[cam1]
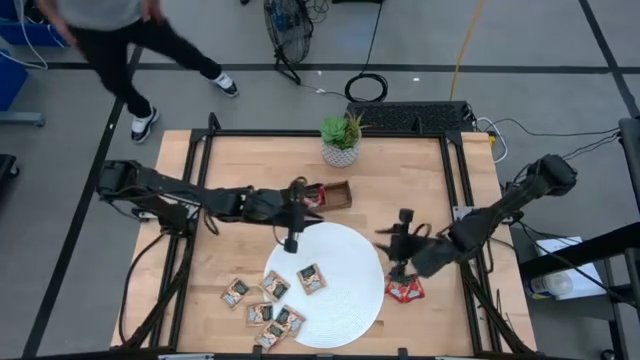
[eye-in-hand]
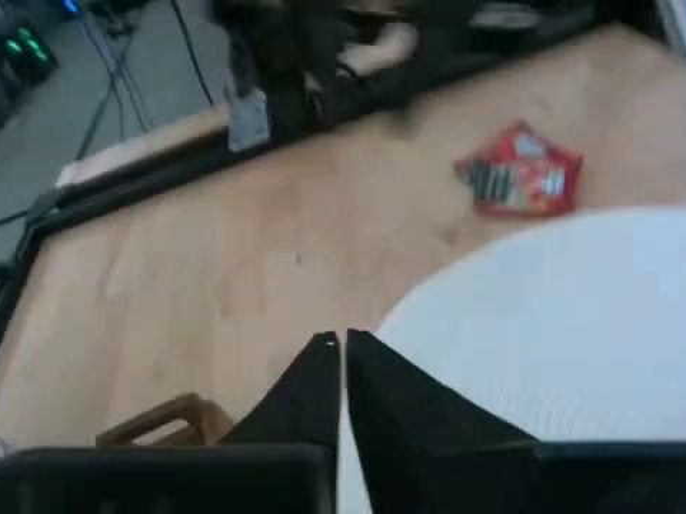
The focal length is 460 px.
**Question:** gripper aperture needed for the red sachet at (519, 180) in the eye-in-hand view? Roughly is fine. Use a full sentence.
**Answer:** The real width of the red sachet at (519, 180) in the eye-in-hand view is roughly 99 mm.

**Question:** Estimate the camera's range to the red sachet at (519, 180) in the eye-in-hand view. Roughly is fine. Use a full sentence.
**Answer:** The camera is separated from the red sachet at (519, 180) in the eye-in-hand view by 370 mm.

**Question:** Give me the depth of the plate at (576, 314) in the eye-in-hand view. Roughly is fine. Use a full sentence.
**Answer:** The depth of the plate at (576, 314) in the eye-in-hand view is 291 mm.

